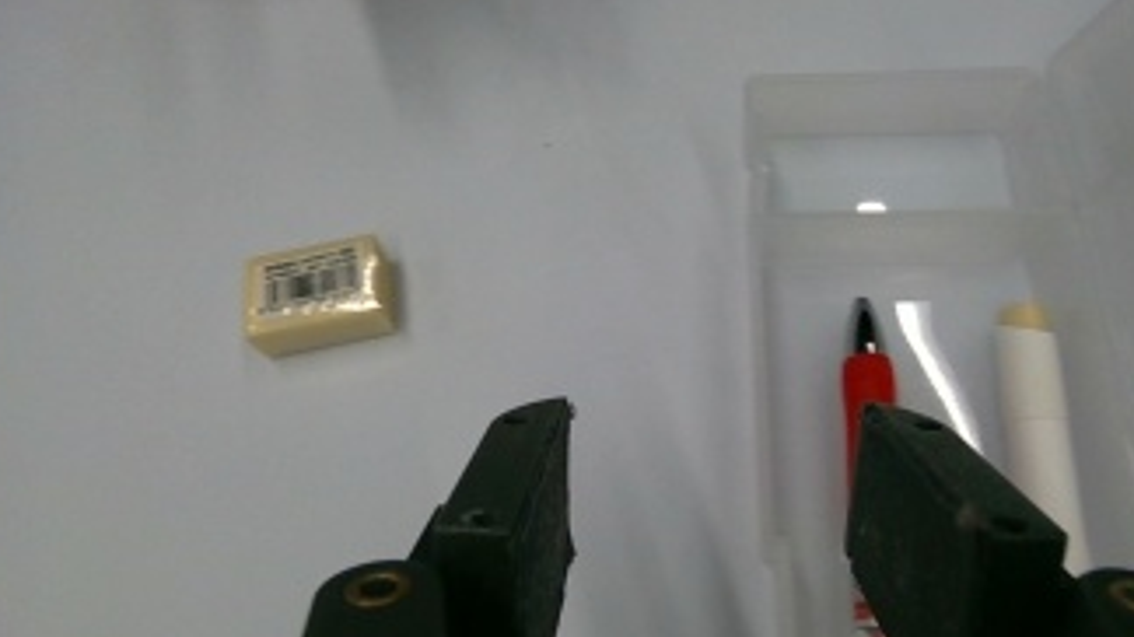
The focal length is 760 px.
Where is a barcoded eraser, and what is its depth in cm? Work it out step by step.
Pixel: (320, 288)
Endpoints: (245, 311), (392, 280)
Size in pixels = √((392 - 245)² + (311 - 280)²) = 150 px
Physical size ≈ 3.5 cm
Depth = focal length × physical size / size in pixels = 760 × 3.5 / 150 = 17.7 cm
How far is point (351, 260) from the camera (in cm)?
18.2
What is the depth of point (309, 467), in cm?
17.6
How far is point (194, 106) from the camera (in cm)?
22.5
